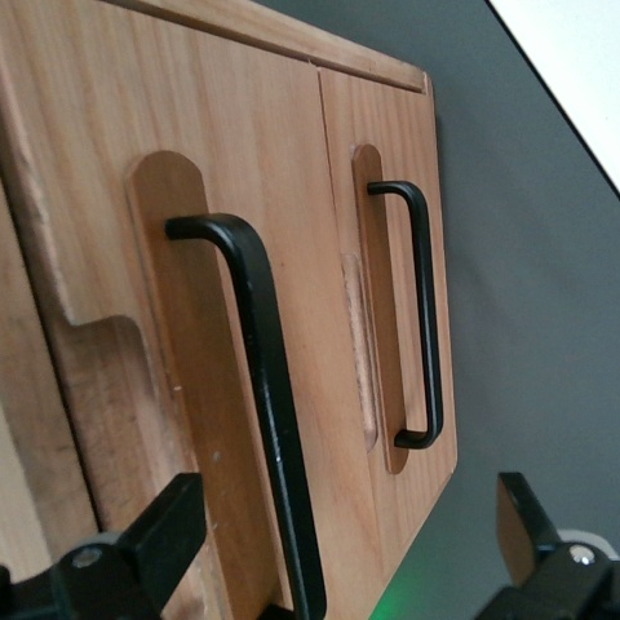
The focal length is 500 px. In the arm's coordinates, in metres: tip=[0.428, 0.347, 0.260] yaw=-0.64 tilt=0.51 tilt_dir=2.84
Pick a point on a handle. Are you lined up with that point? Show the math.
Handle: pixel (239, 244)
Spot straight below the gripper: (530, 285)
Offset right in the picture ≈ -0.037 m
Offset up in the picture ≈ 0.071 m
Picture right, in the arm's axes = (cos(yaw), sin(yaw)) = (cos(-0.64), sin(-0.64)) = (0.802, -0.597)
Picture up, in the arm's axes = (-sin(yaw), cos(yaw)) = (0.597, 0.802)
Move = offset right × picture right + offset up × picture up = -0.037 × (0.802, -0.597) + 0.071 × (0.597, 0.802) = (0.013, 0.079) m
Target = tip + move = (0.428, 0.347) + (0.013, 0.079) = (0.441, 0.426) m
Distance to move = √(0.013² + 0.079²) = 0.080 m
Lined up (within 0.02 m)? 0.080 ≥ 0.02, so no
